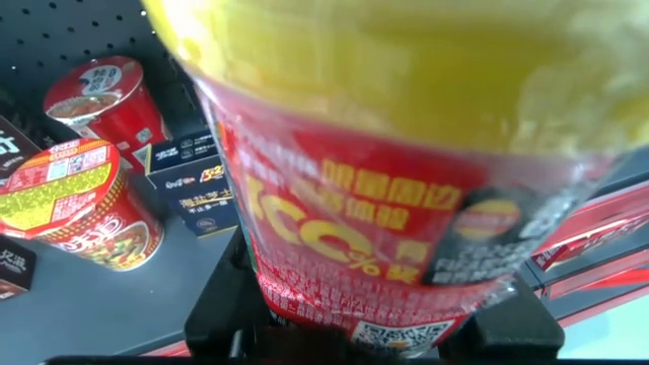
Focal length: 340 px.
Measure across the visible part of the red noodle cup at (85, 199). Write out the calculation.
Actual size ≈ 9.2 cm
Edge pixels: (69, 252), (105, 141)
Size in the image = √((105 - 69)² + (252 - 141)²) = 117 px
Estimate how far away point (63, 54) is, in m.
0.34
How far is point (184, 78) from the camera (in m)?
0.40
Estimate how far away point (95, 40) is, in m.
0.34
